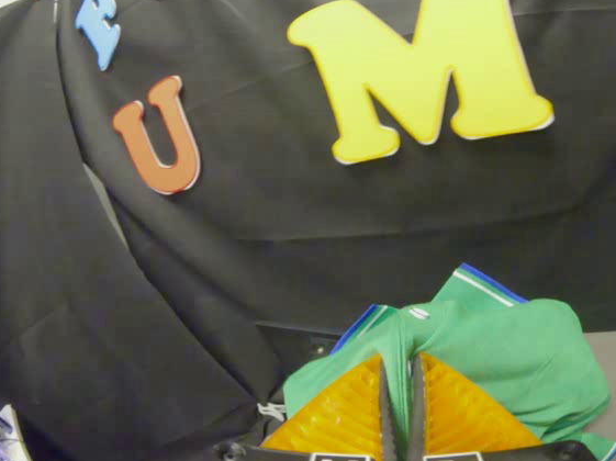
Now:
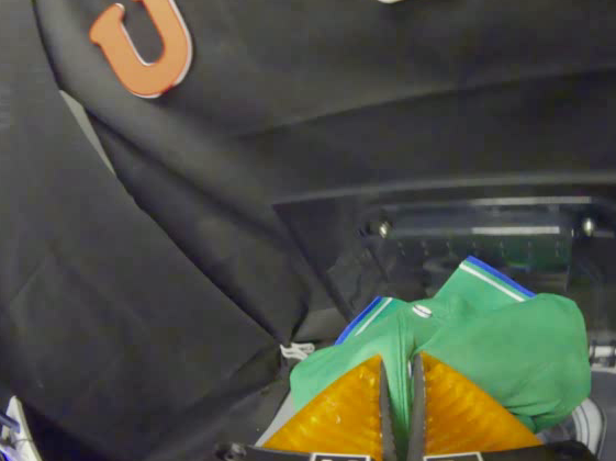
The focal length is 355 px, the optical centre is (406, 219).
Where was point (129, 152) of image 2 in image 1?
[140, 231]
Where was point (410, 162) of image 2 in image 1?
[365, 279]
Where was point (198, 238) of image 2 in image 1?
[195, 309]
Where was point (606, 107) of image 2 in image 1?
[522, 245]
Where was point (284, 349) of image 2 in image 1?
[261, 407]
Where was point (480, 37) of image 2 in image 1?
[419, 193]
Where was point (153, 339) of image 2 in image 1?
[147, 385]
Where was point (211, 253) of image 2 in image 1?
[205, 322]
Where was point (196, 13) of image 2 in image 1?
[202, 133]
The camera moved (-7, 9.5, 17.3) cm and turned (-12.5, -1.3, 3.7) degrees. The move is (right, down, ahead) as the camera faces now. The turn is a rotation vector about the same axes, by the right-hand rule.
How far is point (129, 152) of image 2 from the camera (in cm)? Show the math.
Same point in image 1: (140, 231)
Lens distortion: too large to triangulate
Estimated depth ~ 63.8 cm
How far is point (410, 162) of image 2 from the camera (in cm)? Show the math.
Same point in image 1: (365, 279)
Lens distortion: too large to triangulate
Estimated depth ~ 57.5 cm
